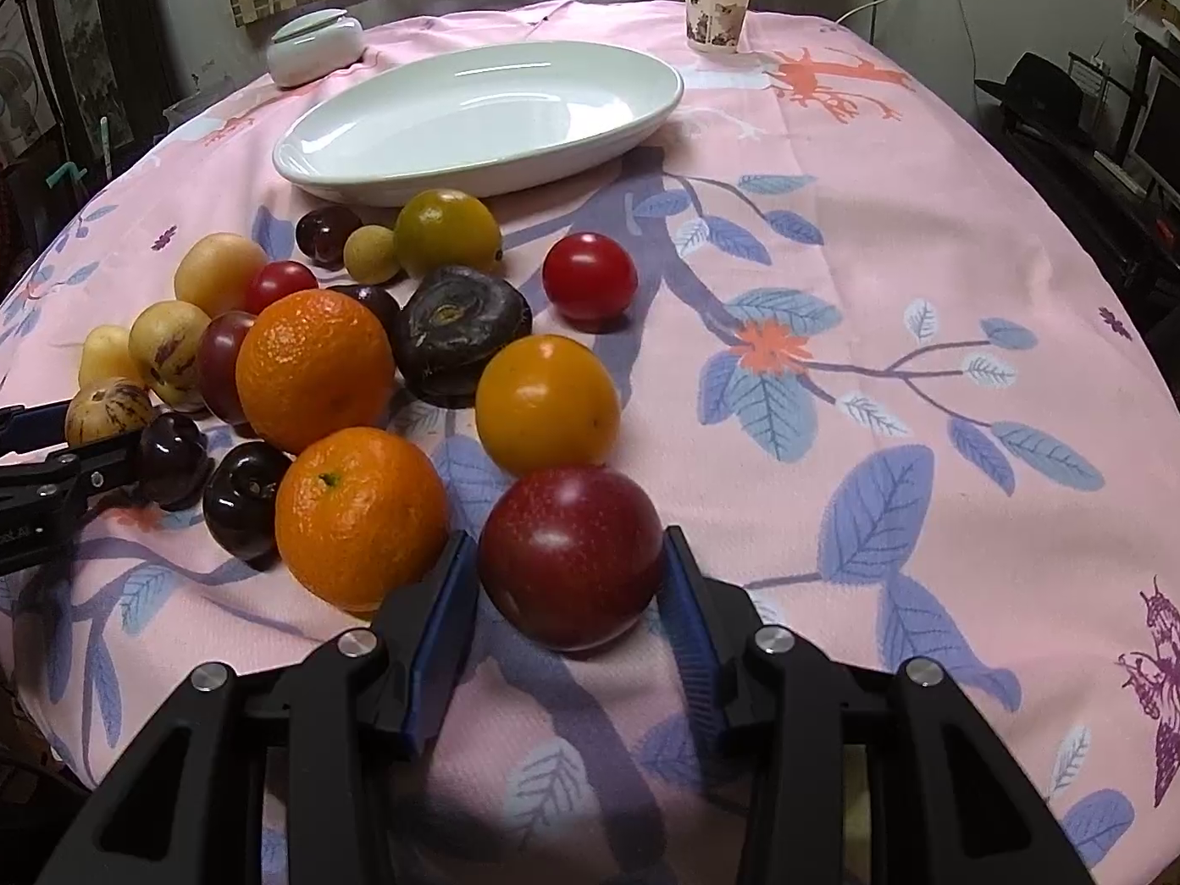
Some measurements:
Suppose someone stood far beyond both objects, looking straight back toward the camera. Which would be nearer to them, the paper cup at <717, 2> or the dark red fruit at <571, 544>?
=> the paper cup
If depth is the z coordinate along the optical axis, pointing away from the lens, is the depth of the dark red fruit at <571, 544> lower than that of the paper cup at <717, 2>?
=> yes
